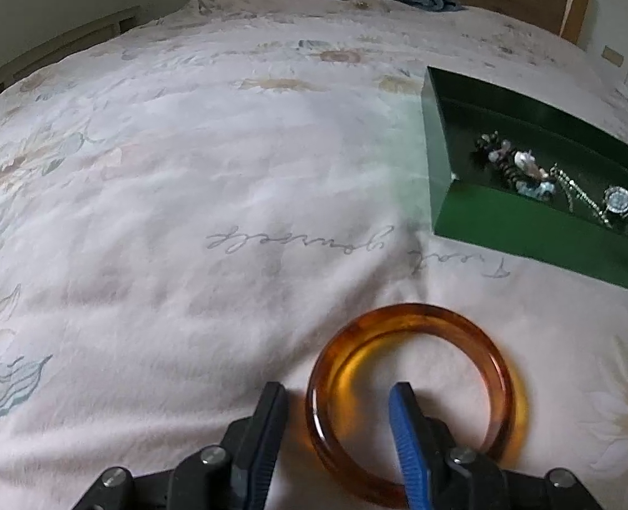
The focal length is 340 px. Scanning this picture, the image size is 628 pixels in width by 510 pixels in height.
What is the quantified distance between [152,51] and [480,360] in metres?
0.707

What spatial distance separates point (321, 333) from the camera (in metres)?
0.120

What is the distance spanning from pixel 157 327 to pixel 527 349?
0.486ft

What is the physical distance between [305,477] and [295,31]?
69.0 centimetres

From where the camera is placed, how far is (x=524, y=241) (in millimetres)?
144

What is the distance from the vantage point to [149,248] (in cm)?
14.9

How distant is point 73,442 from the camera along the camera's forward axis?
0.086 meters

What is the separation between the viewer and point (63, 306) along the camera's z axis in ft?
0.413

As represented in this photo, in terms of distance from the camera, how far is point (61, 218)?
0.167 m

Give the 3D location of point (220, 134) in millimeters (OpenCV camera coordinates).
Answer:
(-66, -85, 223)

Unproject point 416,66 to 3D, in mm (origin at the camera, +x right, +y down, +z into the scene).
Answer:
(127, -254, 388)

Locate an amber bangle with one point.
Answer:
(455, 323)

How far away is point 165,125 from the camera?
24.1 centimetres

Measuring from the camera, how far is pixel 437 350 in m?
0.116

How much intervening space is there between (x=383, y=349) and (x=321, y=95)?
0.235 meters

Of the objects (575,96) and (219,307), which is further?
(575,96)

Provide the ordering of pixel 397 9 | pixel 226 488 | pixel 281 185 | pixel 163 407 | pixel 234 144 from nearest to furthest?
1. pixel 226 488
2. pixel 163 407
3. pixel 281 185
4. pixel 234 144
5. pixel 397 9

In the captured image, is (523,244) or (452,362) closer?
(452,362)
